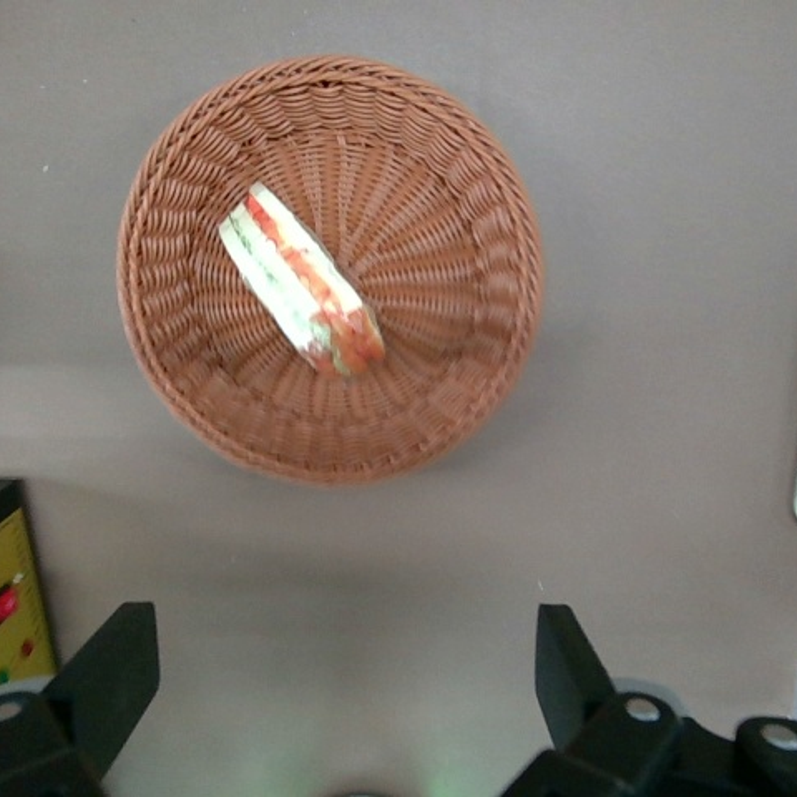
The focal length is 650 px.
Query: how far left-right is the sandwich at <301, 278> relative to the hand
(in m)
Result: left by 0.047 m
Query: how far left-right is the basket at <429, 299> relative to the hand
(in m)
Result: right by 0.036 m
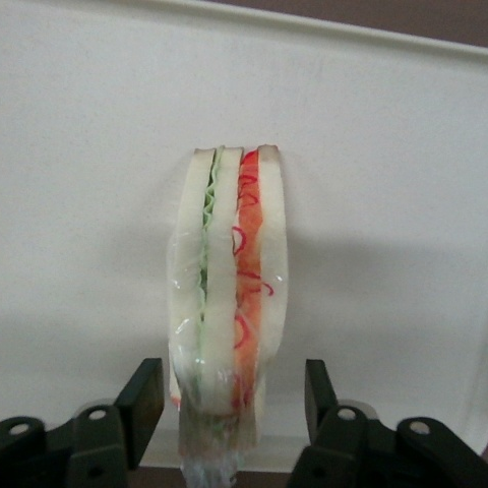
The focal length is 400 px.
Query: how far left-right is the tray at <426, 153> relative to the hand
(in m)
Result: right by 0.102 m
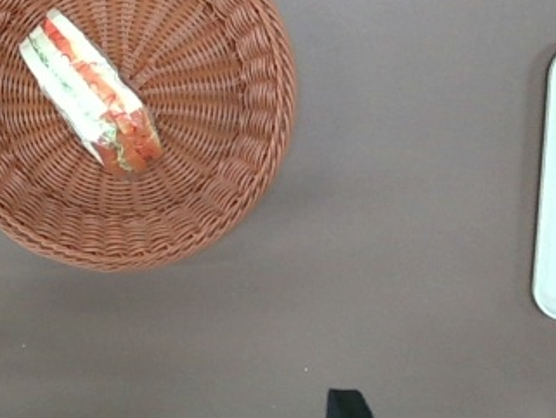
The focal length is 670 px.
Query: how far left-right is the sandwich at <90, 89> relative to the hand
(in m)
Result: left by 0.054 m
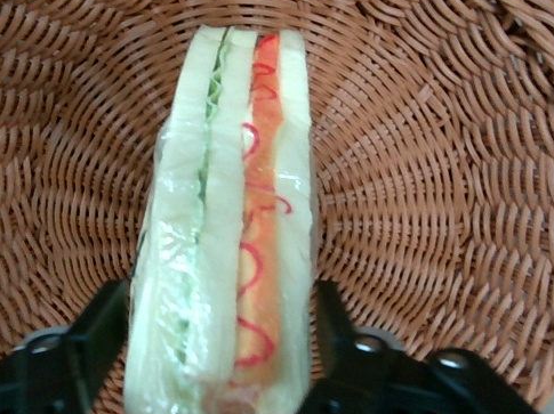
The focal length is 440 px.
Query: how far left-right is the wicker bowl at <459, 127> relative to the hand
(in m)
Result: right by 0.110 m
